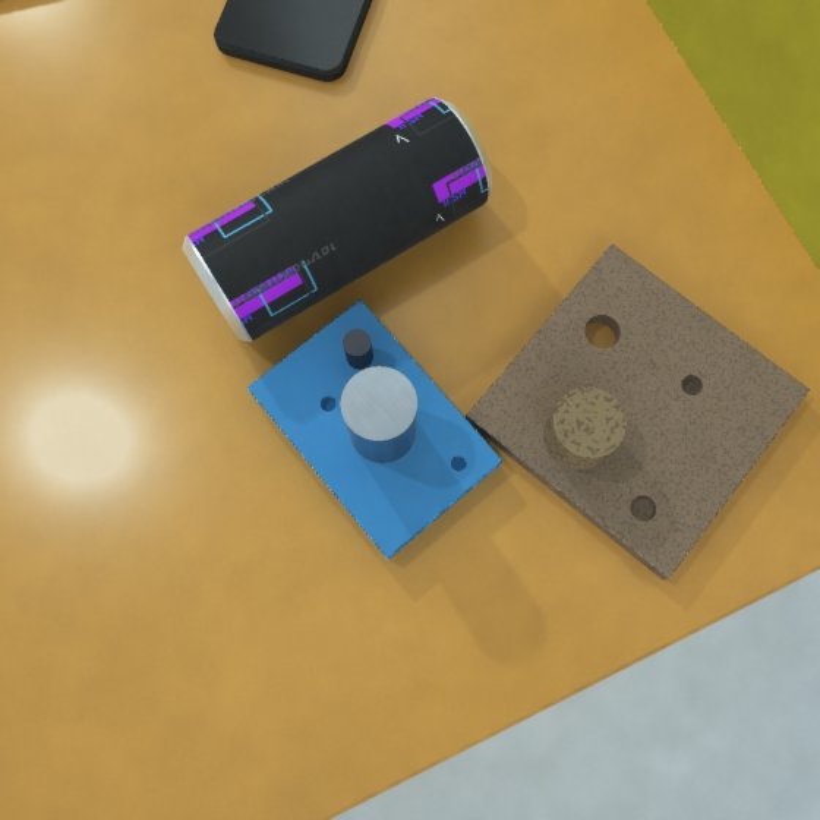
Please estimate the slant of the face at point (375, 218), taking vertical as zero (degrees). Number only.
49

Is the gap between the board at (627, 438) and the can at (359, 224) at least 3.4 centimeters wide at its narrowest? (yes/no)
yes

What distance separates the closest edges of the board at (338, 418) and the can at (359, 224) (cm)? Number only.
0.8

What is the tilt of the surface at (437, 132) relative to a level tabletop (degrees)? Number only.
0

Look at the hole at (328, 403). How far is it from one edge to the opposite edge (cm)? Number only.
0.7

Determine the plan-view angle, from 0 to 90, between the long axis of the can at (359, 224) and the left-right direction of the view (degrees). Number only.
33

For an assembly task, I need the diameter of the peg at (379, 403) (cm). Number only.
2.9

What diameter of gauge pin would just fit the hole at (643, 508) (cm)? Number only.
1.1

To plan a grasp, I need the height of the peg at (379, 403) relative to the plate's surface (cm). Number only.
4.7

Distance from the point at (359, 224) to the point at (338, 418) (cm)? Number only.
8.3

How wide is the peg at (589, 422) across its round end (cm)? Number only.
3.0

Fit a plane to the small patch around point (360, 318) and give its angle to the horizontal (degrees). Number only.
0

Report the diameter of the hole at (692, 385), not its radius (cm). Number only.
1.0

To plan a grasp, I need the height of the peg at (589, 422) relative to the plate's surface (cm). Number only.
2.7

